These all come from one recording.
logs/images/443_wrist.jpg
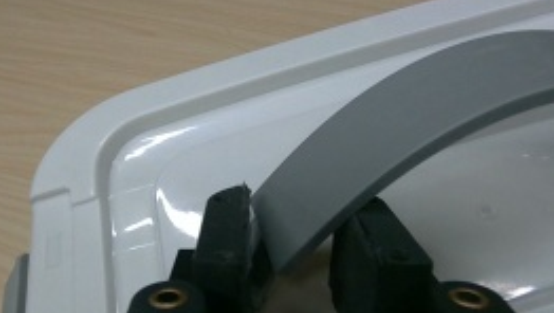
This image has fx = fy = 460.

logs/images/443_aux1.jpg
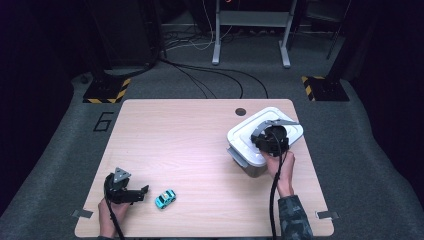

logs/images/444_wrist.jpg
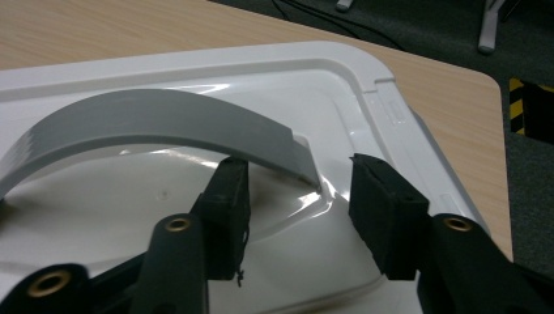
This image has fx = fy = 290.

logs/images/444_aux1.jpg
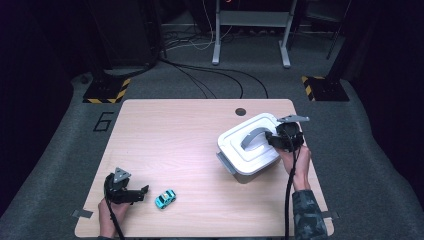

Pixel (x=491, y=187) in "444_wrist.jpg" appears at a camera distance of 27.1 centimeters.
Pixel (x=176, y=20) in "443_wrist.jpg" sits 41.3 centimeters from the camera.
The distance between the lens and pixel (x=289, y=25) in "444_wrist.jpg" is 40.2 centimeters.
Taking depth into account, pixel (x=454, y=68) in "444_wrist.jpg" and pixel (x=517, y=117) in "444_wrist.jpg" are 111.8 centimeters apart.
